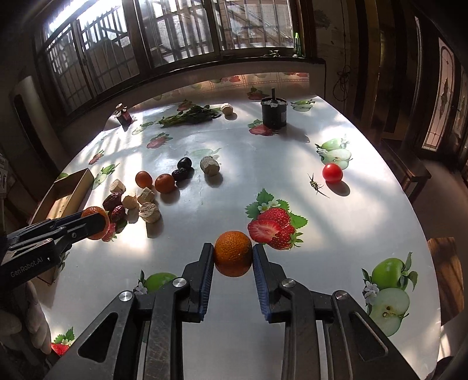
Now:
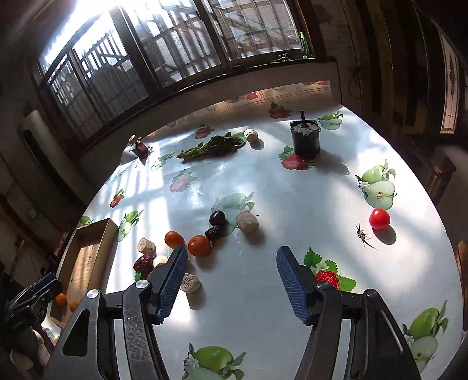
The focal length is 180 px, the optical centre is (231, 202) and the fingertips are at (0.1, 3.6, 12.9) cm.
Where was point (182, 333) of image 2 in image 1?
[135, 261]
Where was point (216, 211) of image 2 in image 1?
[184, 157]
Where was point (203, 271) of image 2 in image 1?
[165, 205]
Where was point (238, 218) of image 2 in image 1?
[202, 161]
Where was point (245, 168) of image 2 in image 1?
[217, 132]
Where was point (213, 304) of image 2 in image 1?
[169, 232]
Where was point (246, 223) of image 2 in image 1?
[208, 164]
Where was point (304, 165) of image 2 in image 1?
[269, 132]
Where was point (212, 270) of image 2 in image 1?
[174, 204]
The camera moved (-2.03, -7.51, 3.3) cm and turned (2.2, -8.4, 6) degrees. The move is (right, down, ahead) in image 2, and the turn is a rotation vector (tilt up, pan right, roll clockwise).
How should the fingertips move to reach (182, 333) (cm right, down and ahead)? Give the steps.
In image 1: (135, 261)
Lens distortion: too large to triangulate
Depth by eye ~ 18.4 cm
Right of the camera ~ -6.4 cm
Down from the camera ~ 17.3 cm
Offset = (right, down, depth) - fingertips = (-6.4, 17.3, 18.4) - (0.1, 3.6, 12.9) = (-6.5, 13.7, 5.5) cm
Between the fingers? no
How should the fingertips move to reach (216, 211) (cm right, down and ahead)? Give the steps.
In image 1: (184, 157)
Lens distortion: small
Without the rotation = (184, 157) rotated by (-2.2, 8.4, -6) degrees = (208, 169)
Parallax in y = 169 - 211 = -42 px
Pixels from centre = 169 - 202 = -33 px
Depth = (focal length * move down - pixels from centre * move ahead) / parallax = (180 * (-7.51) - (-33) * 3.3) / (-42) = (-1351.8 - (-108.9)) / (-42) = -1242.9 / (-42) = 29.6 cm
Right of the camera = (x - centre x) * depth / focal length = (216 - 231) * 29.6 / 180 = -2.5 cm
Down from the camera = (y - centre y) * depth / focal length = (211 - 202) * 29.6 / 180 = 1.5 cm
Offset = (right, down, depth) - fingertips = (-2.5, 1.5, 29.6) - (0.1, 3.6, 12.9) = (-2.6, -2.1, 16.7) cm
Between the fingers? no
